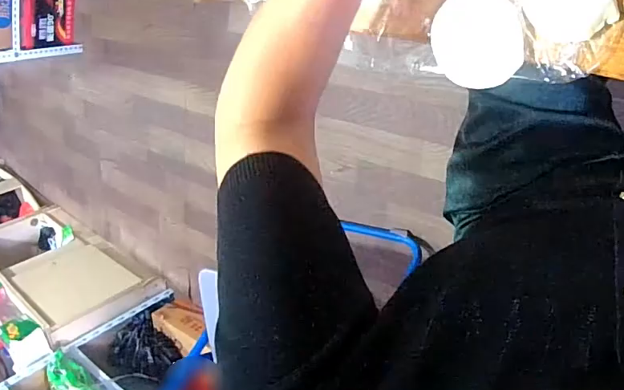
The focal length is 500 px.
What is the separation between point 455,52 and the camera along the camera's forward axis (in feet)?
1.248

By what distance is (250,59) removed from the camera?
0.331 metres

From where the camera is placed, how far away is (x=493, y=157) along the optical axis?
19.20 inches

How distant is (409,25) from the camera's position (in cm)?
41.1

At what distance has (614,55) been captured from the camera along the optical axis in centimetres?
31.9

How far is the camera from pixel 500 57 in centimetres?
36.0

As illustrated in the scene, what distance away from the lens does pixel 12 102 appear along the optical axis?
2.461 metres

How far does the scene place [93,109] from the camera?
6.339ft

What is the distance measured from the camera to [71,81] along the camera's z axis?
2.006m
